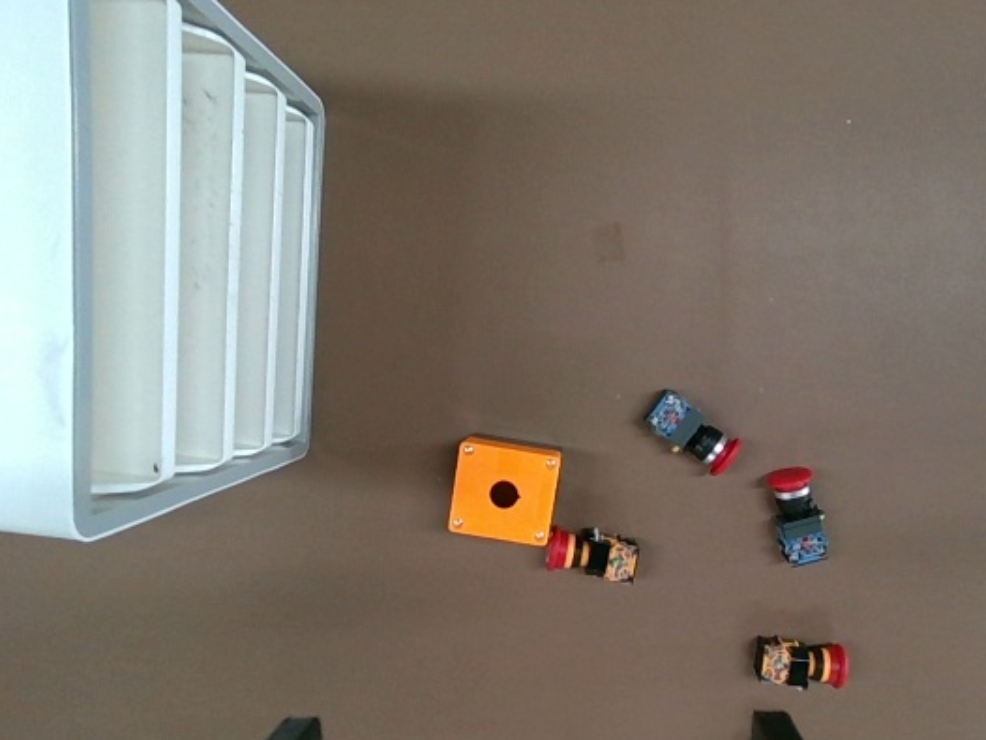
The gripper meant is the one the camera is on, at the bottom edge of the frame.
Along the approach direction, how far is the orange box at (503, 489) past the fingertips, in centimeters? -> Along the tool axis, the orange box at (503, 489) sits beyond the tool tip by 39.6 cm.
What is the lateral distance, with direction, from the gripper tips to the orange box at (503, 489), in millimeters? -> The arm's lateral step to align the jaws with the orange box at (503, 489) is 55 mm left.
